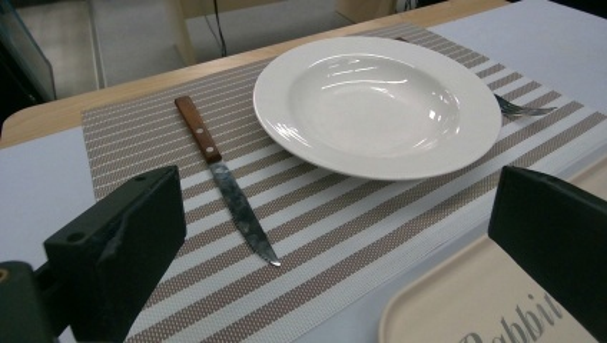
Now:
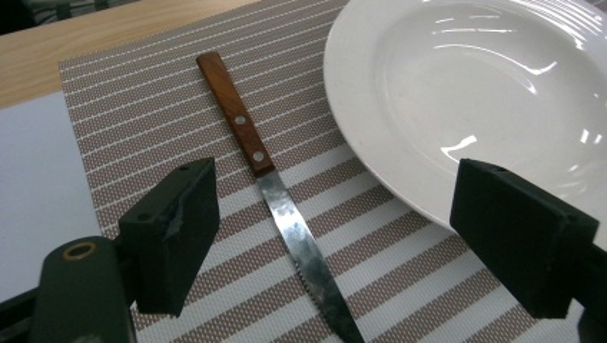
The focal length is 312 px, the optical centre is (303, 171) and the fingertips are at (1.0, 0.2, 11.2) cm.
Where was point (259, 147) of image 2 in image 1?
[211, 144]
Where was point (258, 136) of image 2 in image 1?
[212, 140]
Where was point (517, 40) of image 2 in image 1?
[380, 71]
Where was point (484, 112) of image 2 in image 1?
[366, 115]
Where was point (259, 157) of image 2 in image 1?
[210, 150]
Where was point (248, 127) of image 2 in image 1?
[205, 134]
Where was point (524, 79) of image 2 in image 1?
[388, 92]
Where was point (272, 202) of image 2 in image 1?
[218, 177]
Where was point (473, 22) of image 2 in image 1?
[350, 66]
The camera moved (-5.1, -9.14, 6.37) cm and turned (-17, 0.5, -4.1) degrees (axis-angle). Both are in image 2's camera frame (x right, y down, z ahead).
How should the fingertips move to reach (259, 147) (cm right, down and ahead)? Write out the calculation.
Match in image 1: (211, 144)
Lens distortion: small
Corrected for the turn = (211, 144) rotated by (17, -0.5, 4.1) degrees = (207, 38)
Parallax in y = 38 - 147 = -109 px
Pixels from centre = 38 - 171 = -133 px
Depth = (focal length · move down - pixels from centre · move ahead) / parallax = (312 · (-9.14) - (-133) · 6.37) / (-109) = (-2851.68 - (-847.21)) / (-109) = -2004.47 / (-109) = 18.4 cm
Right of the camera = (x - centre x) · depth / focal length = (259 - 303) · 18.4 / 312 = -2.6 cm
Down from the camera = (y - centre y) · depth / focal length = (147 - 171) · 18.4 / 312 = -1.4 cm
Offset = (right, down, depth) - fingertips = (-2.6, -1.4, 18.4) - (1.0, 0.2, 11.2) = (-3.6, -1.6, 7.2) cm
If I closed now, would that point be between the fingertips? no
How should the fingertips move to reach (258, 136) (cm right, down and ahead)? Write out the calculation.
Match in image 1: (212, 140)
Lens distortion: small
Corrected for the turn = (212, 140) rotated by (17, -0.5, 4.1) degrees = (208, 33)
Parallax in y = 33 - 136 = -103 px
Pixels from centre = 33 - 171 = -138 px
Depth = (focal length · move down - pixels from centre · move ahead) / parallax = (312 · (-9.14) - (-138) · 6.37) / (-103) = (-2851.68 - (-879.06)) / (-103) = -1972.62 / (-103) = 19.2 cm
Right of the camera = (x - centre x) · depth / focal length = (258 - 303) · 19.2 / 312 = -2.8 cm
Down from the camera = (y - centre y) · depth / focal length = (136 - 171) · 19.2 / 312 = -2.2 cm
Offset = (right, down, depth) - fingertips = (-2.8, -2.2, 19.2) - (1.0, 0.2, 11.2) = (-3.8, -2.4, 8.0) cm
If I closed now, would that point be between the fingertips? no
